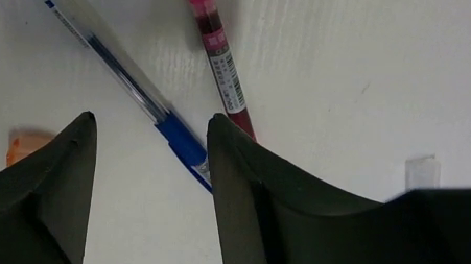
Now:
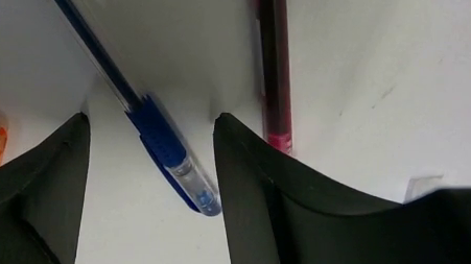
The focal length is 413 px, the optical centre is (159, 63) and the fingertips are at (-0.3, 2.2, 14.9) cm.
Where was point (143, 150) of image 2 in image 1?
[172, 154]
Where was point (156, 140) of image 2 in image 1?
[181, 144]
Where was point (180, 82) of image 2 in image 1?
[193, 98]
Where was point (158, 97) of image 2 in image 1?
[178, 111]
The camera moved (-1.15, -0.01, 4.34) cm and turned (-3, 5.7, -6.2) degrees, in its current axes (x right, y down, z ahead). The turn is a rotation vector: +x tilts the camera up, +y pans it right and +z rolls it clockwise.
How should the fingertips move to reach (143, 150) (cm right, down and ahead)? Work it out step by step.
Match in image 1: (172, 154)
Lens distortion: small
Corrected for the turn = (172, 154) rotated by (3, -5.7, 6.2) degrees = (122, 130)
Parallax in x = 122 − 143 = -21 px
Pixels from centre = 122 − 159 = -37 px
Depth = (focal length × move right − pixels from centre × move ahead) ÷ parallax = (413 × (-1.15) − (-37) × 4.34) ÷ (-21) = (-474.95 − (-160.58)) ÷ (-21) = -314.37 ÷ (-21) = 15.0 cm
Right of the camera = (x − centre x) × depth ÷ focal length = (143 − 159) × 15.0 ÷ 413 = -0.6 cm
Down from the camera = (y − centre y) × depth ÷ focal length = (150 − 63) × 15.0 ÷ 413 = 3.2 cm
Offset = (right, down, depth) − fingertips = (-0.6, 3.2, 15.0) − (-0.3, 2.2, 14.9) = (-0.3, 1.0, 0.1) cm
Between the fingers? yes
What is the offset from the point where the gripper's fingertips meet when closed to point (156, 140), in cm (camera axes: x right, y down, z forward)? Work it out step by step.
Match in image 1: (181, 144)
Lens distortion: small
Corrected for the turn = (181, 144) rotated by (3, -5.7, 6.2) degrees = (132, 121)
Parallax in x = 132 − 156 = -24 px
Pixels from centre = 132 − 159 = -27 px
Depth = (focal length × move right − pixels from centre × move ahead) ÷ parallax = (413 × (-1.15) − (-27) × 4.34) ÷ (-24) = (-474.95 − (-117.18)) ÷ (-24) = -357.77 ÷ (-24) = 14.9 cm
Right of the camera = (x − centre x) × depth ÷ focal length = (156 − 159) × 14.9 ÷ 413 = -0.1 cm
Down from the camera = (y − centre y) × depth ÷ focal length = (140 − 63) × 14.9 ÷ 413 = 2.8 cm
Offset = (right, down, depth) − fingertips = (-0.1, 2.8, 14.9) − (-0.3, 2.2, 14.9) = (0.2, 0.6, 0.0) cm
Between the fingers? yes
